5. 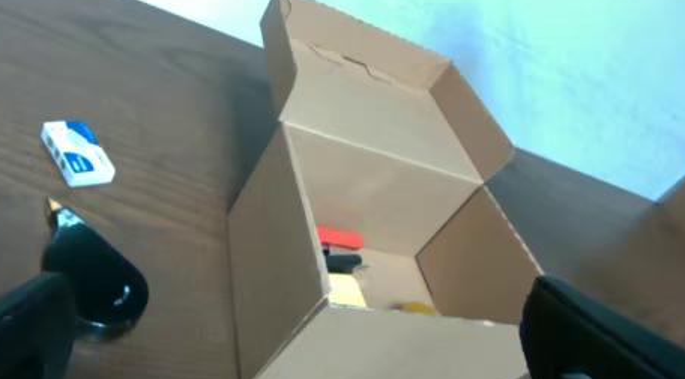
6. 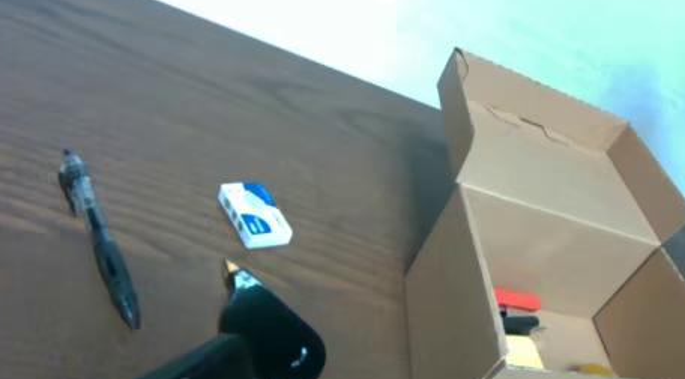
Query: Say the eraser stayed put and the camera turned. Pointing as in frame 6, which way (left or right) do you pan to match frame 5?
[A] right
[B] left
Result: A
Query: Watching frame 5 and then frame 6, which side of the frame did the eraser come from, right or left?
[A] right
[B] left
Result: B
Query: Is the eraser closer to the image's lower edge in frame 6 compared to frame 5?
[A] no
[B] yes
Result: B
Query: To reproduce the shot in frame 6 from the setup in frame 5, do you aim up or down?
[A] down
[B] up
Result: B
